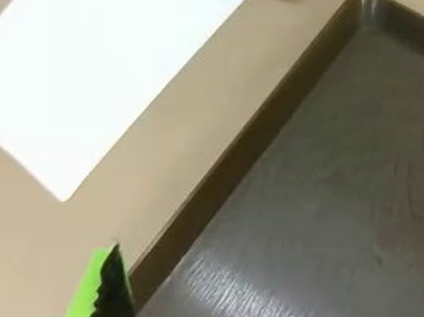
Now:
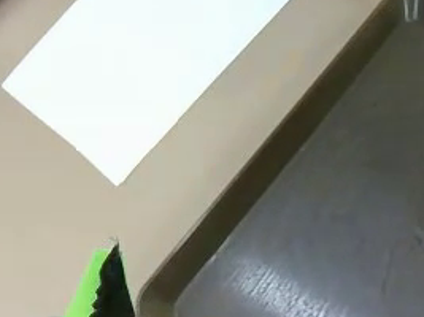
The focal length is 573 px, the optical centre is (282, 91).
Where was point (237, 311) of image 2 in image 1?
out of view
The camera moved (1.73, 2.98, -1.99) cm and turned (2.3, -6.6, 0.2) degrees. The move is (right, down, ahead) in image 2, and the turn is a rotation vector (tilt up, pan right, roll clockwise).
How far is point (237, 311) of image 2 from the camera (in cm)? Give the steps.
Match in image 1: out of view, so can't triangulate
Estimated depth: about 42.7 cm
